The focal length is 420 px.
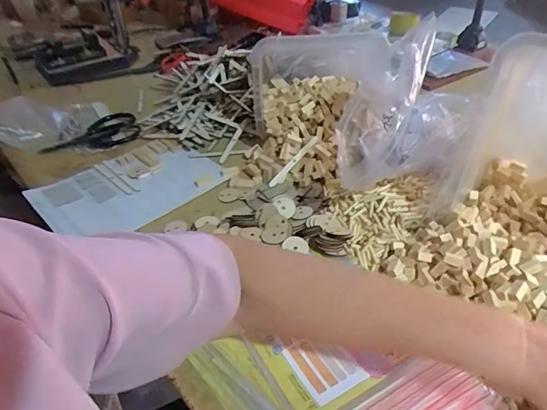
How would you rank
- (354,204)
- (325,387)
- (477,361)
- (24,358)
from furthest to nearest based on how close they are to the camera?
(354,204) > (325,387) > (477,361) > (24,358)

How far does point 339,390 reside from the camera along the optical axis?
39.7 centimetres

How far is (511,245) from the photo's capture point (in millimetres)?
515

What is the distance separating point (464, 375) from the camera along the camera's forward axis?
1.243 feet

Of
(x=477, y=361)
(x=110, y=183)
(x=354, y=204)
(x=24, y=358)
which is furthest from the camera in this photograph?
(x=110, y=183)

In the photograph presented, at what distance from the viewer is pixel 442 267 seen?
0.501 m

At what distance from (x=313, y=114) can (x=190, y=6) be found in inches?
33.00

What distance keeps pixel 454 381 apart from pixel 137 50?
1051mm

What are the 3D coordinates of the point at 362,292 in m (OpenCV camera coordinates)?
(0.067, 0.067, 0.321)

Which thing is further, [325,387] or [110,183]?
[110,183]

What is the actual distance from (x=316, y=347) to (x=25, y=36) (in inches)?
49.24

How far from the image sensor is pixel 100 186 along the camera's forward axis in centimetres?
69.4

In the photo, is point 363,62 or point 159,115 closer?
point 159,115

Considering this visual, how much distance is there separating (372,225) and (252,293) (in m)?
0.307

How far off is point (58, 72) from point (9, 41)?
0.467 meters

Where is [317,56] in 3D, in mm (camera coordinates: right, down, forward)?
(92, -315, 893)

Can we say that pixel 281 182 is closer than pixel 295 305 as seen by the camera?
No

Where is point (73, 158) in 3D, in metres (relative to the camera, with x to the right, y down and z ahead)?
(-0.359, -0.084, 0.757)

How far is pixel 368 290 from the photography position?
1.052 feet

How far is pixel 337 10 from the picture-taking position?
54.27 inches

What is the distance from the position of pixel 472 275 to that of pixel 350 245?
0.149 m

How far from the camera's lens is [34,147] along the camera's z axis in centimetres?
78.4

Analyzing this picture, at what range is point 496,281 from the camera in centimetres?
46.6
